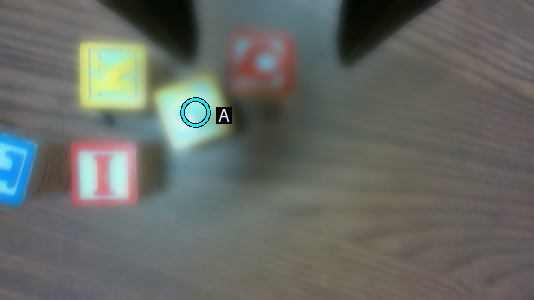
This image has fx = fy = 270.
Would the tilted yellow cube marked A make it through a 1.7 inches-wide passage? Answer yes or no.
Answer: yes
